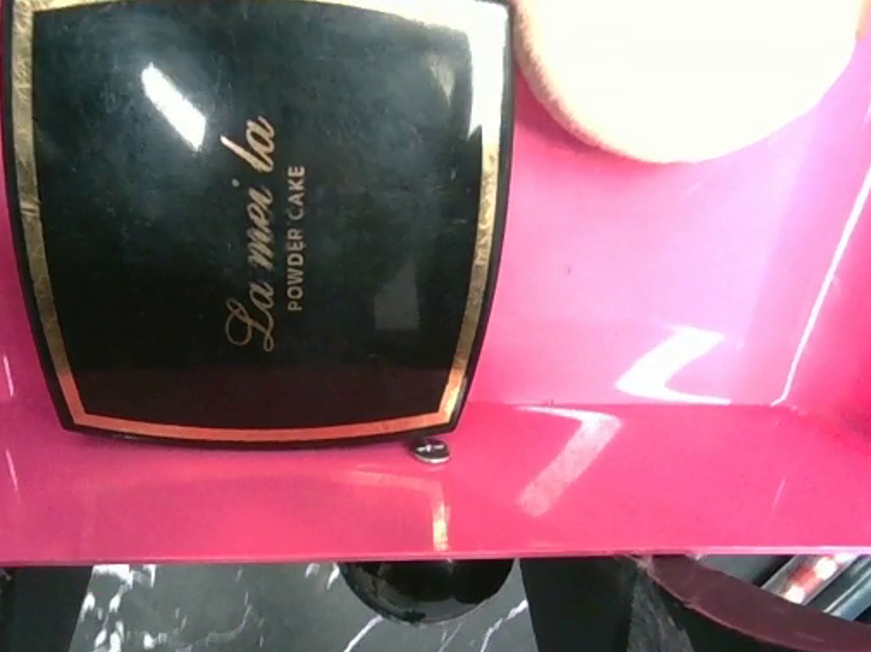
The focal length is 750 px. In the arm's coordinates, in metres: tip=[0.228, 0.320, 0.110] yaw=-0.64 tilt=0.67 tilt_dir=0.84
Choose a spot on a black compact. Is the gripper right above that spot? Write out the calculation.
Black compact: at (257, 227)
Spot straight below the gripper: (291, 402)
Offset right in the picture: about -0.008 m
Offset up in the picture: about 0.050 m
Picture right, in the arm's axes = (cos(yaw), sin(yaw)) = (cos(-0.64), sin(-0.64)) = (0.802, -0.597)
Picture up, in the arm's axes = (-sin(yaw), cos(yaw)) = (0.597, 0.802)
Move = offset right * picture right + offset up * picture up = -0.008 * (0.802, -0.597) + 0.050 * (0.597, 0.802) = (0.023, 0.045) m
Target = tip + move = (0.228, 0.320) + (0.023, 0.045) = (0.251, 0.365) m
Length of the move = sqrt(0.023^2 + 0.045^2) = 0.051 m
Lined up (within 0.02 m)? 0.051 >= 0.02, so no
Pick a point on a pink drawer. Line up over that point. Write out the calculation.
Pink drawer: at (680, 399)
Spot straight below the gripper: (291, 402)
Offset right in the picture: about 0.069 m
Offset up in the picture: about 0.021 m
Picture right, in the arm's axes = (cos(yaw), sin(yaw)) = (cos(-0.64), sin(-0.64)) = (0.802, -0.597)
Picture up, in the arm's axes = (-sin(yaw), cos(yaw)) = (0.597, 0.802)
Move = offset right * picture right + offset up * picture up = 0.069 * (0.802, -0.597) + 0.021 * (0.597, 0.802) = (0.068, -0.024) m
Target = tip + move = (0.228, 0.320) + (0.068, -0.024) = (0.296, 0.296) m
Length of the move = sqrt(0.068^2 + (-0.024)^2) = 0.072 m
Already lined up (within 0.02 m)? 0.072 >= 0.02, so no
